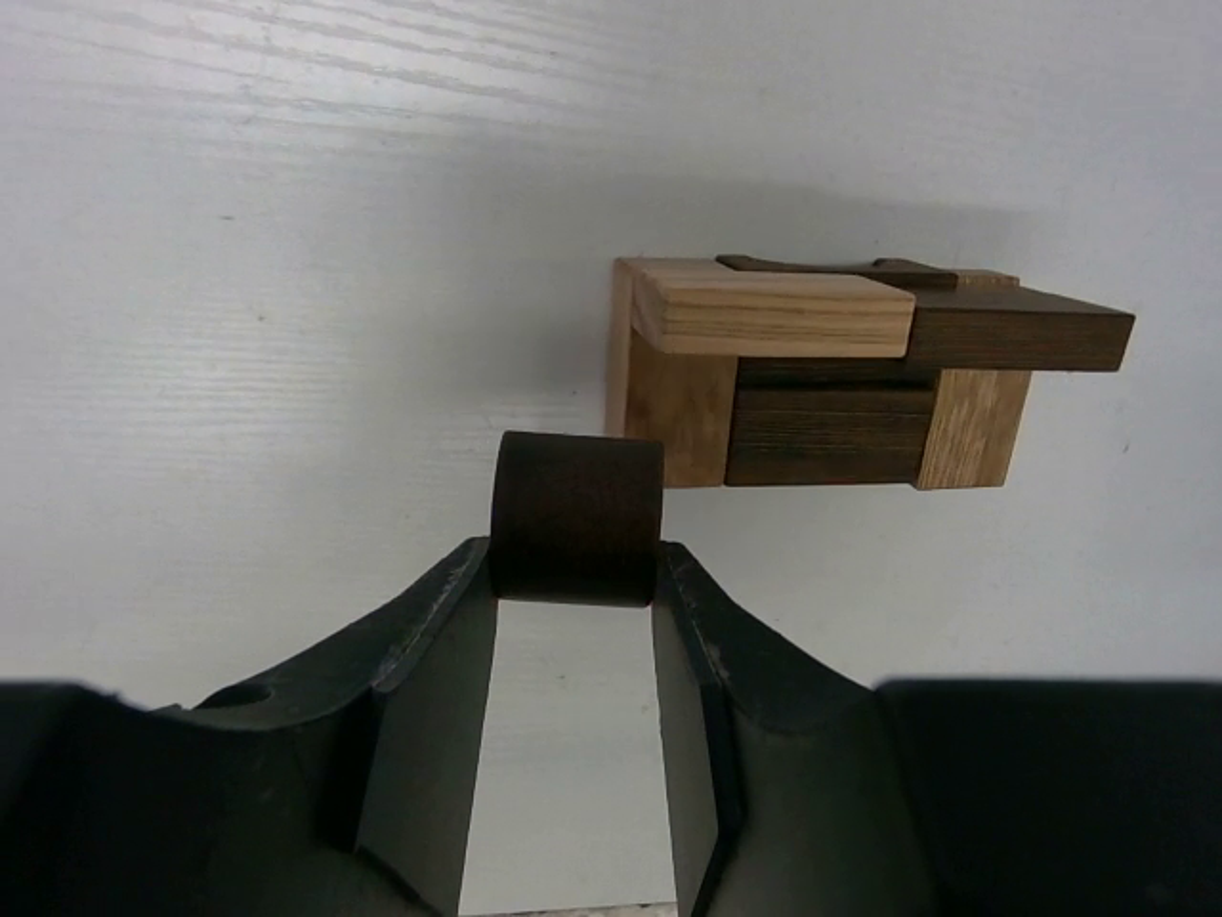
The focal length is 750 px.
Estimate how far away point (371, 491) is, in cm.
22.5
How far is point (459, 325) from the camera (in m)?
0.210
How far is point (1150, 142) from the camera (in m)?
0.222
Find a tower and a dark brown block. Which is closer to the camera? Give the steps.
Tower: at (842, 373), depth ≈ 20.3 cm
Dark brown block: at (577, 516), depth ≈ 13.7 cm
Comparison: 13.7 < 20.3
Closer to the camera: dark brown block
